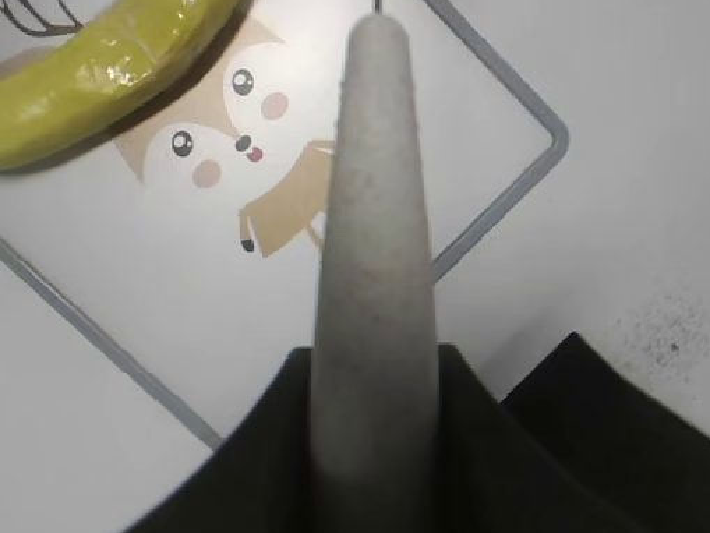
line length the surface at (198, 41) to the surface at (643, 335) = 9.4 inches
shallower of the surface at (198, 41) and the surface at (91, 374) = The surface at (198, 41)
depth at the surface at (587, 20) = 11.8 inches
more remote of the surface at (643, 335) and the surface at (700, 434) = The surface at (643, 335)
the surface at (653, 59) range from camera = 11.8 inches
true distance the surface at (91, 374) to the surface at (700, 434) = 10.4 inches
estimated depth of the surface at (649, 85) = 11.9 inches
